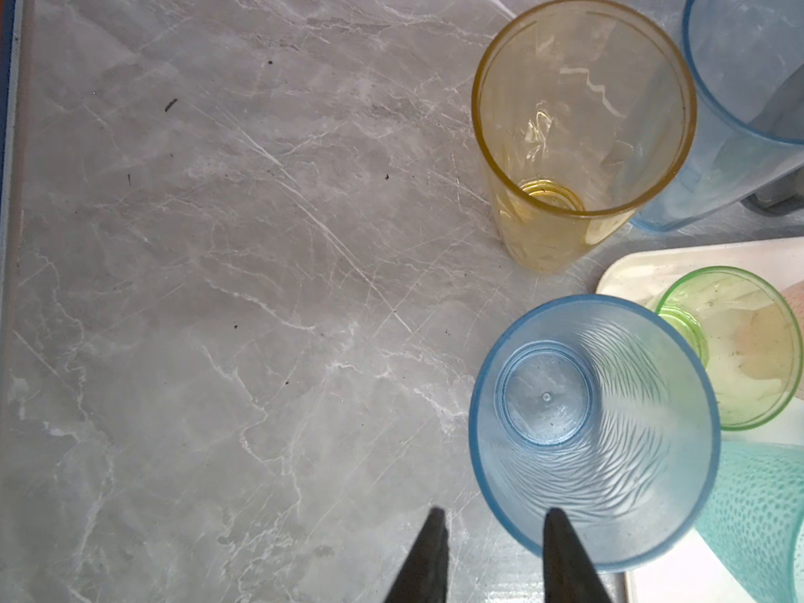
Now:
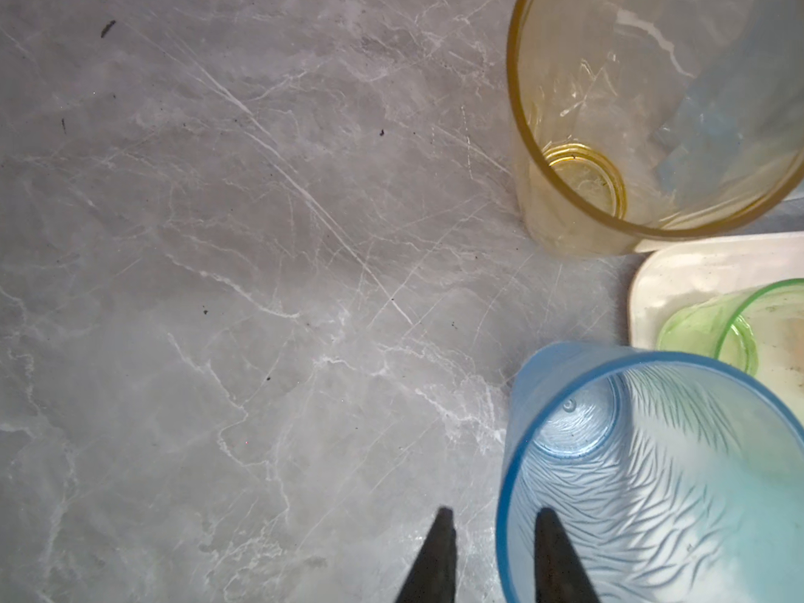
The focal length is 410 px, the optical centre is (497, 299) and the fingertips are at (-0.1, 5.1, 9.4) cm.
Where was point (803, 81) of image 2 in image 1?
[677, 113]
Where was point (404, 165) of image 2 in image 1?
[405, 201]
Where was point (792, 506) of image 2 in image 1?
[696, 427]
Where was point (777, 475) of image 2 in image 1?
[688, 408]
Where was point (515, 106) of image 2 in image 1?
[482, 146]
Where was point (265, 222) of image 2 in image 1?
[289, 250]
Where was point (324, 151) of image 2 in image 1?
[339, 192]
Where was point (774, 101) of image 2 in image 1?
[664, 128]
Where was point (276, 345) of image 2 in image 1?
[294, 353]
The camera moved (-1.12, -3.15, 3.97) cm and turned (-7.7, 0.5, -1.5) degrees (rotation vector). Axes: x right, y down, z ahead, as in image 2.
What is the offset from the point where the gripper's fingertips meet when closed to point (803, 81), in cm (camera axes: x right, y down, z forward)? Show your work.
In image 1: (677, 113)
Lens distortion: small
With the camera's turn undone = (677, 113) rotated by (7.7, -0.5, 1.5) degrees = (692, 48)
Disparity in x = 692 - 803 = -111 px
Pixels from centre = 692 - 497 = 195 px
Depth = (focal length * move right - pixels from centre * move ahead) / disparity = (410 * (-1.12) - 195 * 3.97) / (-111) = (-459.2 - 774.15) / (-111) = -1233.35 / (-111) = 11.1 cm
Right of the camera: about 8.3 cm
Down from the camera: about -5.5 cm
Offset = (right, down, depth) - fingertips = (8.3, -5.5, 11.1) - (-0.1, 5.1, 9.4) = (8.4, -10.6, 1.7) cm
Is that point where the fingertips would close? no
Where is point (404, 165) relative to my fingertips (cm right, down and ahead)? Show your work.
In image 1: (405, 201)
Lens distortion: small
With the camera's turn undone = (405, 201) rotated by (7.7, -0.5, 1.5) degrees = (401, 138)
Disparity in y = 138 - 165 = -27 px
Pixels from centre = 138 - 299 = -161 px
Depth = (focal length * move down - pixels from centre * move ahead) / disparity = (410 * (-3.15) - (-161) * 3.97) / (-27) = (-1291.5 - (-639.17)) / (-27) = -652.33 / (-27) = 24.2 cm
Right of the camera: about -5.5 cm
Down from the camera: about -7.4 cm
Offset = (right, down, depth) - fingertips = (-5.5, -7.4, 24.2) - (-0.1, 5.1, 9.4) = (-5.4, -12.5, 14.8) cm
Is that point where the fingertips would close? no
